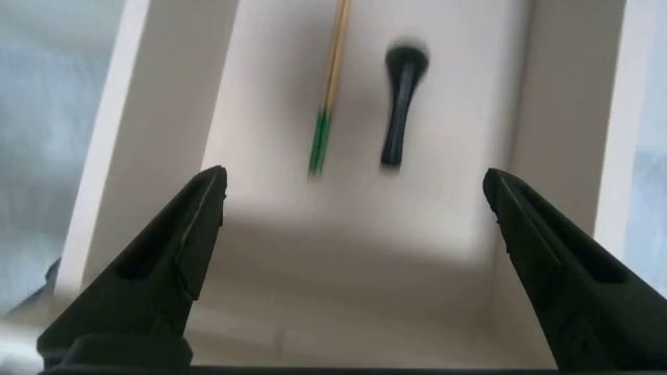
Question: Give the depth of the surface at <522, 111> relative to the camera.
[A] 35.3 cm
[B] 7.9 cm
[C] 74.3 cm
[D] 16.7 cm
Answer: A

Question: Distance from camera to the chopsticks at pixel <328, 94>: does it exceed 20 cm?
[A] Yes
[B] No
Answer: A

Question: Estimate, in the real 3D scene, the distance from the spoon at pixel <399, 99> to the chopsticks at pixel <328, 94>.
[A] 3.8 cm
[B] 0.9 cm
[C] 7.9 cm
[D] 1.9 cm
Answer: C

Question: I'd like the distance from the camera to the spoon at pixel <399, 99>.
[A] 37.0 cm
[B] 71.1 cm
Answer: A

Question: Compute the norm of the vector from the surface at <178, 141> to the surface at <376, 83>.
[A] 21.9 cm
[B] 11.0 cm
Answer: A

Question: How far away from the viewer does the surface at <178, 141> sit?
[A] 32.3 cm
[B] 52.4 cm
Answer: A

